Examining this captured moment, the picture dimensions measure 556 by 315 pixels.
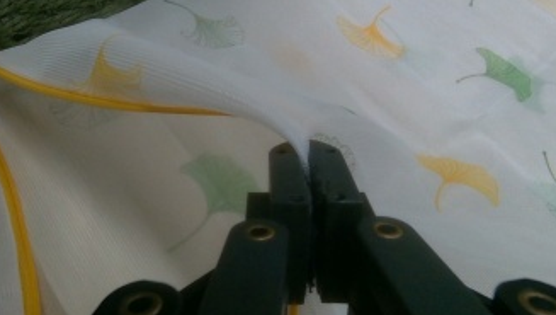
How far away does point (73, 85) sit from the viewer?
0.597ft

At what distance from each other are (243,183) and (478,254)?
138 mm

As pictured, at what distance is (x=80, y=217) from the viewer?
18.5cm

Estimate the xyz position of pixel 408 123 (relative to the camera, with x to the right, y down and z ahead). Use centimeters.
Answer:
(8.7, -2.3, 24.7)

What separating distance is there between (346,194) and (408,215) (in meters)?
0.149

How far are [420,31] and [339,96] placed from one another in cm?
10.1

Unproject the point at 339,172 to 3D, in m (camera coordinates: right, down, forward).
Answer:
(0.015, 0.004, 0.093)

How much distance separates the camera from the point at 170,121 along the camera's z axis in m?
0.218

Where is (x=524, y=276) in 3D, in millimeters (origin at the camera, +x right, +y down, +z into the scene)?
(138, 66, 211)

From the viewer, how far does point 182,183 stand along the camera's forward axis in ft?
0.663

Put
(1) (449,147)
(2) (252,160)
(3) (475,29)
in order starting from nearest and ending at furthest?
1. (2) (252,160)
2. (1) (449,147)
3. (3) (475,29)

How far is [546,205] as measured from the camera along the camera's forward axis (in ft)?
0.772

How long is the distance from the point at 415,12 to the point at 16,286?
0.320 m

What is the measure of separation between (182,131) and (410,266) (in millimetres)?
176

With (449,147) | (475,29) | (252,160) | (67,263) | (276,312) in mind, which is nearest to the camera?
(276,312)

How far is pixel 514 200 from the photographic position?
0.233m

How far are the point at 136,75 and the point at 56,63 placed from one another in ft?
0.161

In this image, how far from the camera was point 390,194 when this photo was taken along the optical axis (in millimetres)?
221

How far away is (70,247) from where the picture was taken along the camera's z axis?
0.178 m

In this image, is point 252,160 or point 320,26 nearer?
point 252,160

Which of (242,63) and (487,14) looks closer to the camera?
(242,63)

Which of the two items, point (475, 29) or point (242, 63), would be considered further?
point (475, 29)

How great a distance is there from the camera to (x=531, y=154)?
25.1 cm
